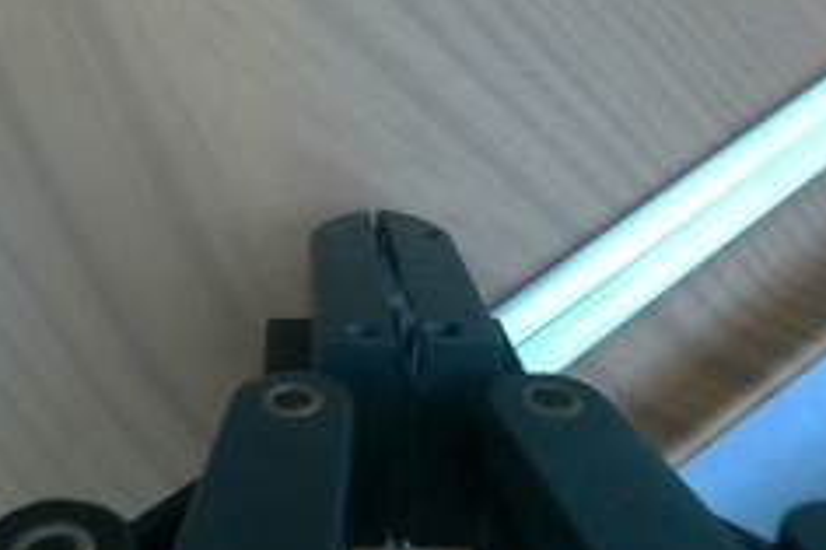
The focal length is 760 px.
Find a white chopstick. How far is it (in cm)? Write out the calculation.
Location: (565, 313)
Endpoints: (771, 120), (812, 177)
Size in pixels = sqrt((812 - 771)**2 + (177 - 120)**2) = 70 px
Real size ~ 1.1 cm
Distance = focal length * real size / size in pixels = 760 * 1.1 / 70 = 11.9 cm
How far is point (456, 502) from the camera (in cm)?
7.7
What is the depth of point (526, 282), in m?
0.111
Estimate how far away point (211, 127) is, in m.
0.112
